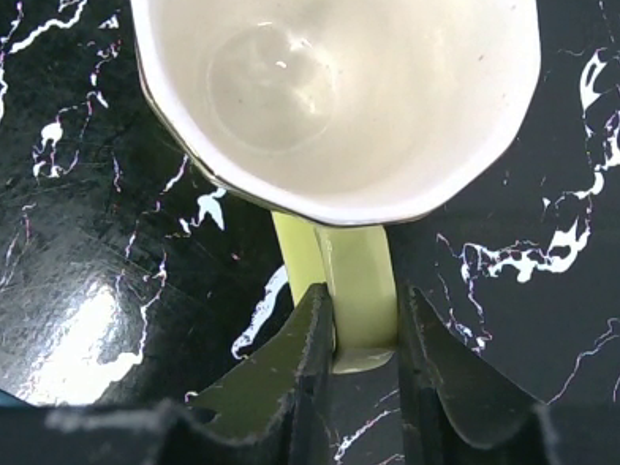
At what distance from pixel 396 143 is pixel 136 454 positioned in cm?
14.4

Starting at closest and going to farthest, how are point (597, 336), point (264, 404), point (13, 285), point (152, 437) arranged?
point (152, 437) < point (264, 404) < point (13, 285) < point (597, 336)

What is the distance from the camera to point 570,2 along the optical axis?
0.259 m

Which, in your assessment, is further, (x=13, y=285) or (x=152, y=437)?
(x=13, y=285)

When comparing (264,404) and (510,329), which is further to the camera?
(510,329)

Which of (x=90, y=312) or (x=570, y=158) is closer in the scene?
(x=90, y=312)

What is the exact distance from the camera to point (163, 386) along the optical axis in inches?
8.88

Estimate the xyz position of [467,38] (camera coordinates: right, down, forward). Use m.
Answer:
(0.038, -0.047, 0.146)

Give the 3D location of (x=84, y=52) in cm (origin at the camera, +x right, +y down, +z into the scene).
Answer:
(-7.5, -6.0, 21.4)

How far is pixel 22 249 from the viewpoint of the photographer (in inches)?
8.38

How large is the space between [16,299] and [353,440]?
0.131 metres

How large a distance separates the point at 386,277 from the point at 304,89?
97mm

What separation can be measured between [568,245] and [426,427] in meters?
0.221

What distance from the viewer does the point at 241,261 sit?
0.755 feet

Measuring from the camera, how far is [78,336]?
218mm

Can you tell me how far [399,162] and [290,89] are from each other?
0.227ft

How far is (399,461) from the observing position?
249 millimetres

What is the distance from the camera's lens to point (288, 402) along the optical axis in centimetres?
8.2

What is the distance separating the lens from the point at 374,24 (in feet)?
0.574

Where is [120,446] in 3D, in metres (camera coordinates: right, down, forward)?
(-0.010, 0.011, 0.034)

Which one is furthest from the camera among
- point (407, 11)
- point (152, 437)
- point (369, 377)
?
point (369, 377)

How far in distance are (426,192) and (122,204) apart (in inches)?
5.03

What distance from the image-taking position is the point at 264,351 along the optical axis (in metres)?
0.104
